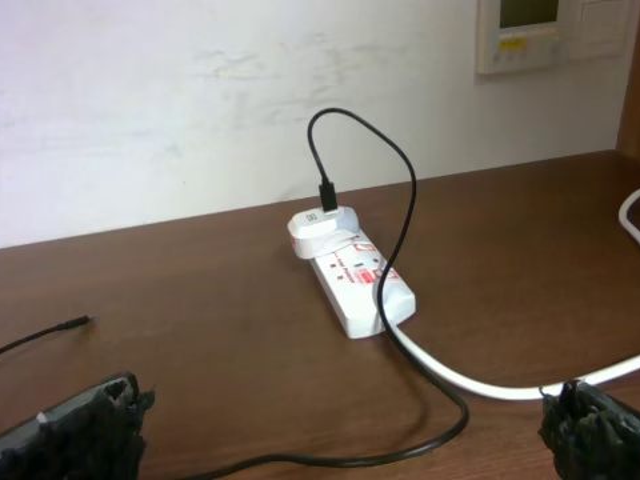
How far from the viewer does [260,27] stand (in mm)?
535

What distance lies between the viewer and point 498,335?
13.64 inches

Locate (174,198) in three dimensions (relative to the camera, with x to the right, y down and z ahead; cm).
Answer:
(-20.3, -5.9, 62.4)

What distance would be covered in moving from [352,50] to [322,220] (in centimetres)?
25.8

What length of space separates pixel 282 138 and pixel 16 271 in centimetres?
37.3

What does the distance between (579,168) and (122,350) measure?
0.632 metres

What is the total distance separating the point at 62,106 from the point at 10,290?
0.751 feet

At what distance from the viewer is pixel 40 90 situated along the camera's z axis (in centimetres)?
54.5

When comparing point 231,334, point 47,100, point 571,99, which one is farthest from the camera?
point 571,99

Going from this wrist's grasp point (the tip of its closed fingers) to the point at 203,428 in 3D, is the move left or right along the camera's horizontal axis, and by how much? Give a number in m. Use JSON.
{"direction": "left", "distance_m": 0.089}

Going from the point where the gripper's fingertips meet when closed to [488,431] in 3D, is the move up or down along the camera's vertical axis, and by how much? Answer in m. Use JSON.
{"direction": "down", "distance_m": 0.089}

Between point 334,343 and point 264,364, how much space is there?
2.33 inches

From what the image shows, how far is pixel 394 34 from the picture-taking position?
550 mm

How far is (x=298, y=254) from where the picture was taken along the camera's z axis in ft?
1.498

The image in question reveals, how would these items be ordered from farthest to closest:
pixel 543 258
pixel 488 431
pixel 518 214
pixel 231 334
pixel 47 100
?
pixel 47 100 → pixel 518 214 → pixel 543 258 → pixel 231 334 → pixel 488 431

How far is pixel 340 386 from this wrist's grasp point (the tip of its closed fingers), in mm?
242

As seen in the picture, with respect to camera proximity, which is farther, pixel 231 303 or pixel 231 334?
pixel 231 303

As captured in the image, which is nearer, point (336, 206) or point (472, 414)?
point (472, 414)

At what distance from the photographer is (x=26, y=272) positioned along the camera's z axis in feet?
1.827

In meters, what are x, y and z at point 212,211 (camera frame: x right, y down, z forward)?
(-0.153, -0.041, 0.640)

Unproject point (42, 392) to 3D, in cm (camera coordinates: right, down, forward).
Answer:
(-22.5, 12.4, 36.7)

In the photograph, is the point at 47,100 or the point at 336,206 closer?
the point at 336,206

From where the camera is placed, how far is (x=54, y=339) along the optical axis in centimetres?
42.9

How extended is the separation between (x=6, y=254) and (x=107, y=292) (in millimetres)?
231

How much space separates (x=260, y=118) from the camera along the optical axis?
0.585m

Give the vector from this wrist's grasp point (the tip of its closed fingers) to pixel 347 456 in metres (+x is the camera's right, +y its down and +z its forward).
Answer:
(0.011, 0.103, 0.180)

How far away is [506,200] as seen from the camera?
0.553 meters
